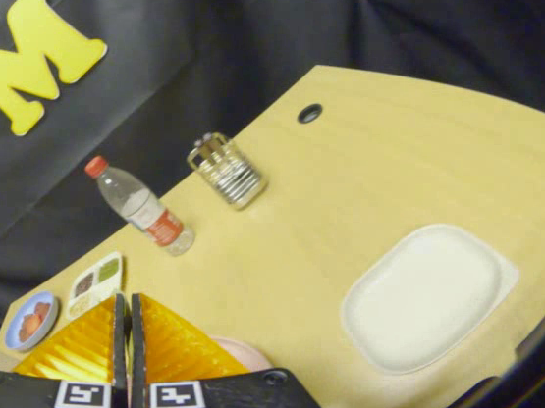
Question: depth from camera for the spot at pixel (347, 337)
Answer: 0.285 m.

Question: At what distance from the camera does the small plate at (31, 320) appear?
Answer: 0.547 m.

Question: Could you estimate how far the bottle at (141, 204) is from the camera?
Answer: 0.447 m.

